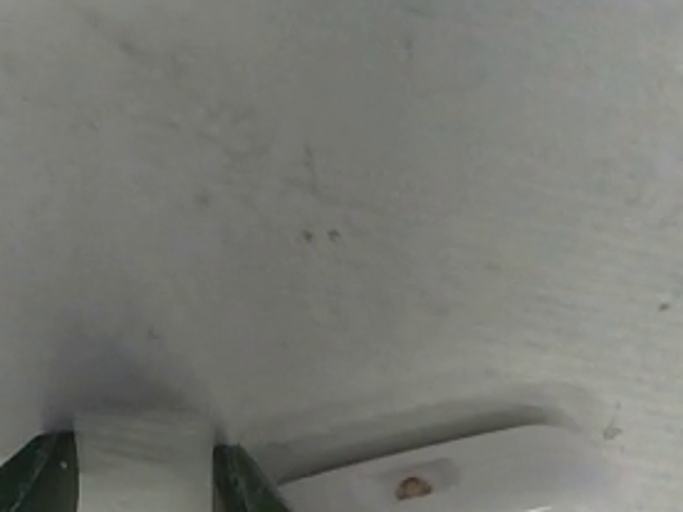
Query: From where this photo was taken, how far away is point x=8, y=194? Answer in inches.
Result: About 4.4in.
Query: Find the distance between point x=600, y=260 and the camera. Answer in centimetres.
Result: About 13.4cm.
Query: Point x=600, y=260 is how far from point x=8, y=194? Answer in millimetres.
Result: About 76mm.
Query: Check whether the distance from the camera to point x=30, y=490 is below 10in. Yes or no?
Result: Yes.
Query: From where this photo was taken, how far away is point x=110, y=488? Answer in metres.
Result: About 0.148m.
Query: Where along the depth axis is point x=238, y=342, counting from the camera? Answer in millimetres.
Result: About 133mm.
